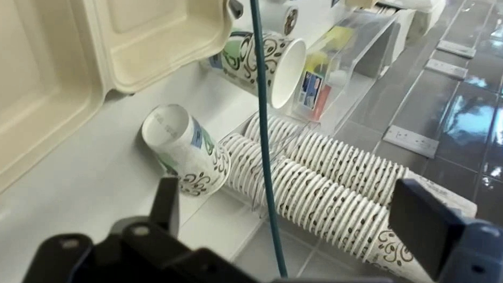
Planning a pinch grasp: is the upside-down paper cup near (189, 151) narrower than the 5in finger gap? Answer yes or no.
Yes.

If I'm looking through this camera, how far away is the upside-down paper cup near (189, 151)? A rough figure will do.
18in.

Quick question, how long is the upside-down paper cup near (189, 151)? A rough figure will do.
5in.

Estimate depth: the open beige clamshell container near (9, 57). A rough figure will do.
11in.

